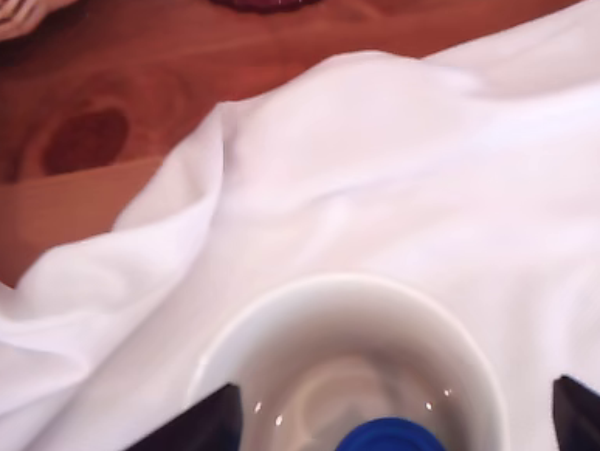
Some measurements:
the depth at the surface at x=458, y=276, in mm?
Approx. 274 mm.
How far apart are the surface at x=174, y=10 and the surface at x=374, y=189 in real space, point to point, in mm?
Approx. 137 mm.
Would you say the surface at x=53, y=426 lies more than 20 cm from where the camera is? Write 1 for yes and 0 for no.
1
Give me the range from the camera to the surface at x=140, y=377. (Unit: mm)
Approx. 266 mm.
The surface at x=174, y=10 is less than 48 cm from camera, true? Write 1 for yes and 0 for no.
1
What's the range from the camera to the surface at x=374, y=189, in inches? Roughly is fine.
Approx. 11 in.
